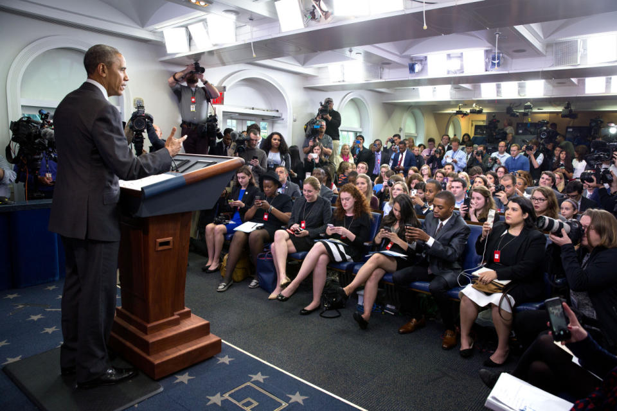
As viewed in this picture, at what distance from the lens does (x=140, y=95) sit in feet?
22.0

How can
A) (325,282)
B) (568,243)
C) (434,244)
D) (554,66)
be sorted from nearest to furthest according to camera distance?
(568,243) → (434,244) → (325,282) → (554,66)

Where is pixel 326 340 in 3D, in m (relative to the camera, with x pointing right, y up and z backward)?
(0.13, -1.00, -3.04)

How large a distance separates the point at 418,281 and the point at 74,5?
18.8 feet

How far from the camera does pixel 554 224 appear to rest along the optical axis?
2.73 m

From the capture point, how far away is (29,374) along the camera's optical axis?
2230 mm

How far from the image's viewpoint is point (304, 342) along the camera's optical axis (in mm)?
2982

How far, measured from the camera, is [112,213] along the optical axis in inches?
79.0

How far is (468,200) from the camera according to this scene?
4355mm

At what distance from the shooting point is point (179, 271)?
237 centimetres

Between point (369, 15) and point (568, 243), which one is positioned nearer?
point (568, 243)

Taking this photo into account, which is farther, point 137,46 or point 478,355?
point 137,46

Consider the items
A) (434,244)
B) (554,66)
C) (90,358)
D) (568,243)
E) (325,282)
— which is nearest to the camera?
(90,358)

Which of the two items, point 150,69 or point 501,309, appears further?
point 150,69

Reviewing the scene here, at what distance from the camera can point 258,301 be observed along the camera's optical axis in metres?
3.82

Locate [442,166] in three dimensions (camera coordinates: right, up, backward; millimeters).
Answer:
(2948, 855, -9055)

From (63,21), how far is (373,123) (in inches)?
332

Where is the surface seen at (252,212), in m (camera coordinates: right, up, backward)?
(-0.64, -0.08, -4.74)

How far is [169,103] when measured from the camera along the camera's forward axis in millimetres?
7113

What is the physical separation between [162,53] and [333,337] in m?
5.76

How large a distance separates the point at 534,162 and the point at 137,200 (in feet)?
24.6

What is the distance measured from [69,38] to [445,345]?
244 inches

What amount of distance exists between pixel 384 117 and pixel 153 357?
1157cm
